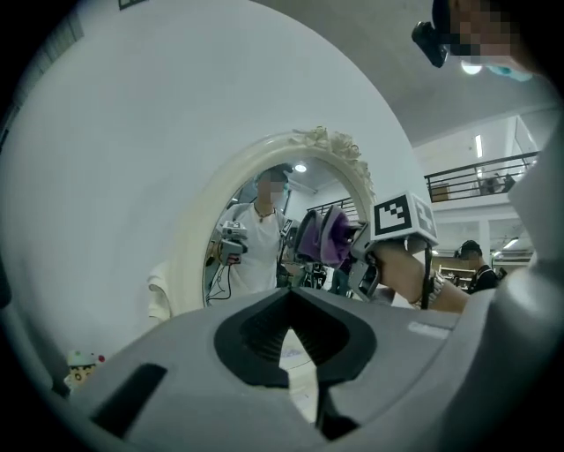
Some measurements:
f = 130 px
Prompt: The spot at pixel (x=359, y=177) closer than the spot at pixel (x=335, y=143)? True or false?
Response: False.

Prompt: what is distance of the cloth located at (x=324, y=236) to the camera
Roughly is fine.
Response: Approximately 26cm.

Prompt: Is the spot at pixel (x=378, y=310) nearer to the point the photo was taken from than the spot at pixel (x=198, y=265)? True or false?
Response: True.

